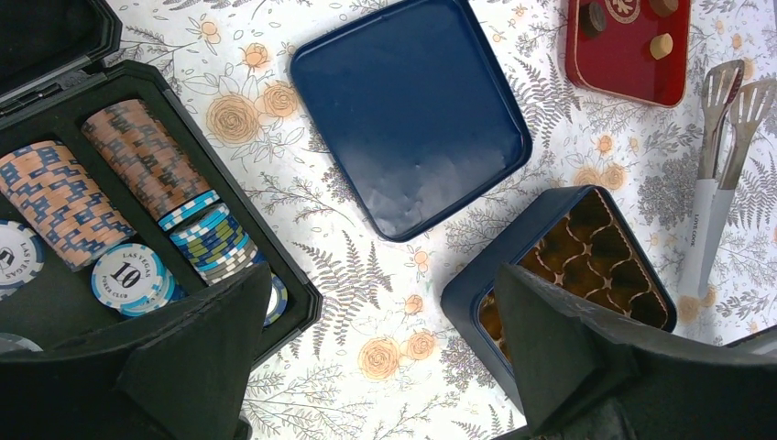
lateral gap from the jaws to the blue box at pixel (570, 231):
Right by 17.7 cm
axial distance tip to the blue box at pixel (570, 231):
15.9 cm
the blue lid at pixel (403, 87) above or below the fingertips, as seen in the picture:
Above
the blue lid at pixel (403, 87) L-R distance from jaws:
Right by 1.4 cm
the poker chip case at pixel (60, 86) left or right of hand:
Left
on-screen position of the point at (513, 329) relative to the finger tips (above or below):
Below
